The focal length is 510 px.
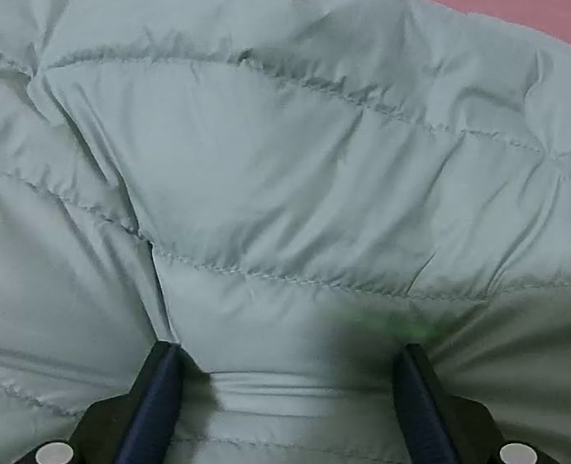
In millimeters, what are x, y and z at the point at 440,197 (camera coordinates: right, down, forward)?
(38, -9, 123)

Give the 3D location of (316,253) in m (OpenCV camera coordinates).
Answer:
(0.007, 0.005, 0.114)

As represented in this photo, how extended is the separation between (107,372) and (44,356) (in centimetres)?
1.6

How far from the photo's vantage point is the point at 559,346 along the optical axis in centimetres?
11.1

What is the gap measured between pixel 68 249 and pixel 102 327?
0.82 inches

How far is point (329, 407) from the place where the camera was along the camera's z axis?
0.108 meters

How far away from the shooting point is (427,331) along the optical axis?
11.3cm

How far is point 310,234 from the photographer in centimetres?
11.5

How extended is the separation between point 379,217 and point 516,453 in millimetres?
62

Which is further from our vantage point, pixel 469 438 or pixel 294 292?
pixel 294 292

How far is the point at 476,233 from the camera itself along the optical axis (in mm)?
120

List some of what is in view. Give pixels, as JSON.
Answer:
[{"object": "pale blue quilted puffer jacket", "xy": [373, 164]}]

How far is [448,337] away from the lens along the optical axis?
0.113 metres

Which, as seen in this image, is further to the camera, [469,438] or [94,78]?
[94,78]

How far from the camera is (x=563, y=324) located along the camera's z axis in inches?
4.39

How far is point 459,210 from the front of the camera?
0.401 feet

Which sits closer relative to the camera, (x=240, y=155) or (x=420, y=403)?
(x=420, y=403)

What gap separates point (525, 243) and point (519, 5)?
0.199 meters
